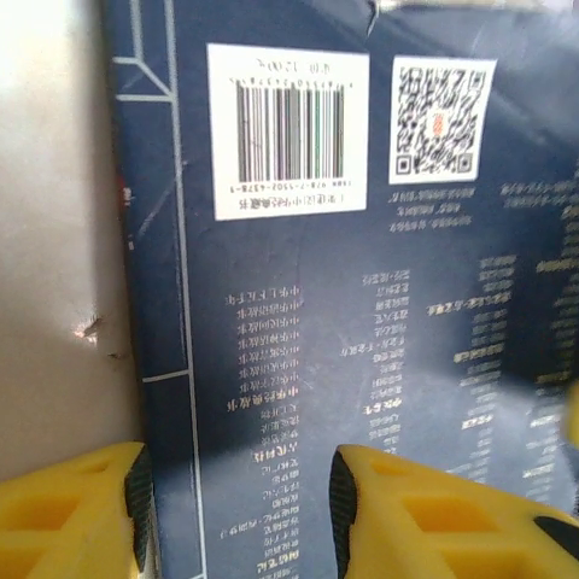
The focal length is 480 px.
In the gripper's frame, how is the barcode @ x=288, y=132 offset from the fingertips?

right by 0.008 m, up by 0.061 m and forward by 0.020 m

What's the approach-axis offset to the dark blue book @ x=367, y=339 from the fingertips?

0.019 m

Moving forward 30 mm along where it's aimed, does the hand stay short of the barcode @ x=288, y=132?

no

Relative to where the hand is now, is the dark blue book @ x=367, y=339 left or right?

right

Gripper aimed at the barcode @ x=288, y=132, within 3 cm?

no

